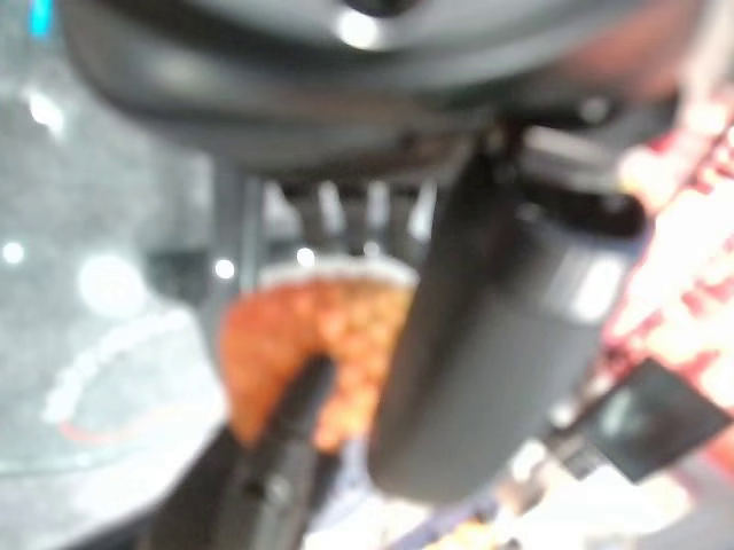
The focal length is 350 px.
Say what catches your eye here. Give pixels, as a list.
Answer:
- fruit [271, 342]

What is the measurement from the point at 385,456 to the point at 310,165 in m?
0.066

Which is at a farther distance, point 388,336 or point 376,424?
point 388,336

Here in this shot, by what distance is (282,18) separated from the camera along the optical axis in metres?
0.040

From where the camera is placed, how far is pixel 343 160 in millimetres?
65

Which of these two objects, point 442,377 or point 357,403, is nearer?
point 442,377

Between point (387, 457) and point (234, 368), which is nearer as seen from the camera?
point (387, 457)

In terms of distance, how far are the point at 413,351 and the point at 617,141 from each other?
4.7 cm

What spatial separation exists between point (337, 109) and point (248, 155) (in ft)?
0.068

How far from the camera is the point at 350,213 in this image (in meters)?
0.126

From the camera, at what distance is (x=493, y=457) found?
0.231ft

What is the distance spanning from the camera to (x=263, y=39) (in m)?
0.041

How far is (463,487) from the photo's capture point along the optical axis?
0.079 m

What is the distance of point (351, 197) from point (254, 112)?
68mm

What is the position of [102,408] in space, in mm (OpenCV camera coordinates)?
(-311, 133, 383)

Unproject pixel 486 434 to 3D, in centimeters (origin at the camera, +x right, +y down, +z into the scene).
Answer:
(2.0, 2.8, 6.6)

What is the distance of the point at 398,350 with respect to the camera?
0.074 metres

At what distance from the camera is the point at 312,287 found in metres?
0.163
